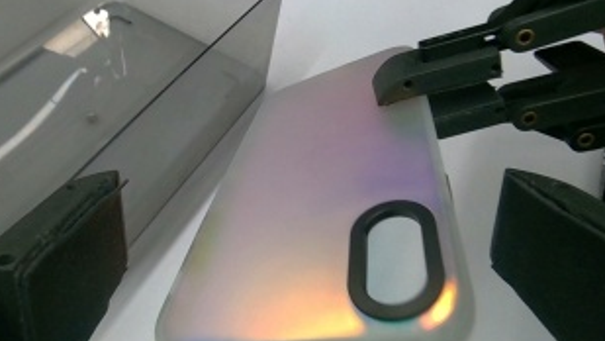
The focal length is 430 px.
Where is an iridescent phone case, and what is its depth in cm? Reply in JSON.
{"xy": [280, 304], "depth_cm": 9.6}
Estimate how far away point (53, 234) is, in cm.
6.8
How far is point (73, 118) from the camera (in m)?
0.296
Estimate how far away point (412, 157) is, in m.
0.117
